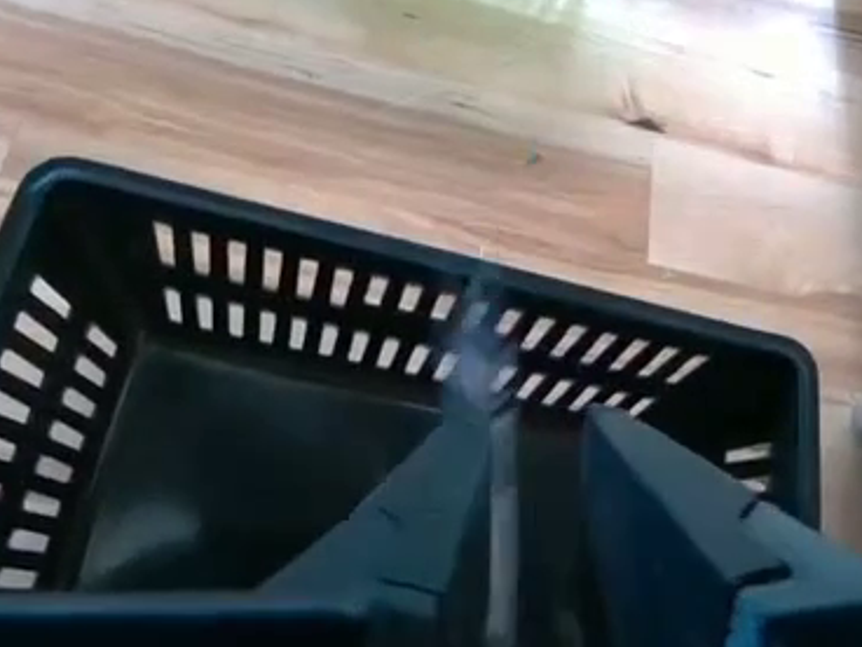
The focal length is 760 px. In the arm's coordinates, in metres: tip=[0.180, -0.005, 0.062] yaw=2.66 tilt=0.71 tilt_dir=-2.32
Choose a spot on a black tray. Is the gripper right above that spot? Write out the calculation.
Black tray: pixel (137, 329)
Going straight down, the gripper lands at: (446, 484)
Offset right in the picture ~ -0.073 m
Offset up in the picture ~ 0.031 m
Picture right, in the arm's axes = (cos(yaw), sin(yaw)) = (cos(2.66), sin(2.66)) = (-0.886, 0.463)
Picture up, in the arm's axes = (-sin(yaw), cos(yaw)) = (-0.463, -0.886)
Move = offset right * picture right + offset up * picture up = -0.073 * (-0.886, 0.463) + 0.031 * (-0.463, -0.886) = (0.050, -0.061) m
Goal = tip + move = (0.180, -0.005) + (0.050, -0.061) = (0.230, -0.066) m
Length of the move = sqrt(0.050**2 + (-0.061)**2) = 0.079 m
Lined up (within 0.02 m)? 0.079 >= 0.02, so no
